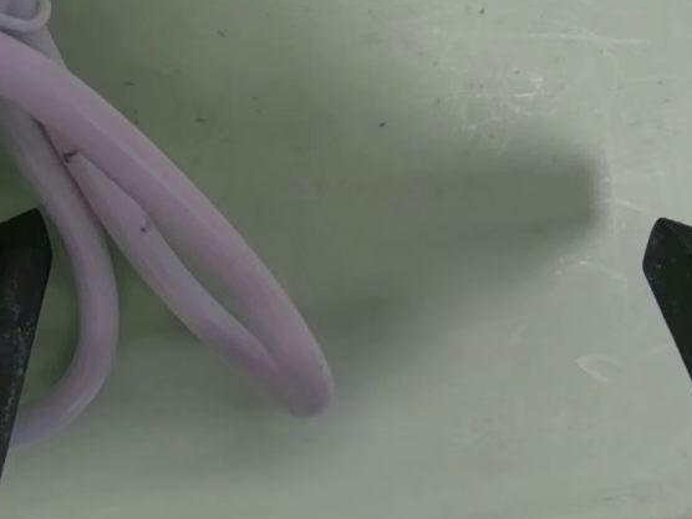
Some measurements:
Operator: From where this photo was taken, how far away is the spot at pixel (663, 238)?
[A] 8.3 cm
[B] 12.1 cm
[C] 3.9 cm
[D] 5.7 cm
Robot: B
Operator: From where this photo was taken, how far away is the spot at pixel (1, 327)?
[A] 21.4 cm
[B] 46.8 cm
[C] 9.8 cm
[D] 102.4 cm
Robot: C
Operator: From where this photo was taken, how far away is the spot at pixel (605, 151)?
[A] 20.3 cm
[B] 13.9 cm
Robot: B
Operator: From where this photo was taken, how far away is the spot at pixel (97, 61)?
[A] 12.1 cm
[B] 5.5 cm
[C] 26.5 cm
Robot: A
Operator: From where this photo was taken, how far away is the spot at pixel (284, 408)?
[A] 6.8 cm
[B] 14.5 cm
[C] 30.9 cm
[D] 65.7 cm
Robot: B
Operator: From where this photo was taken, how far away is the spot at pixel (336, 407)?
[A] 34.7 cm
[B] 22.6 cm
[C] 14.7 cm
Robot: C
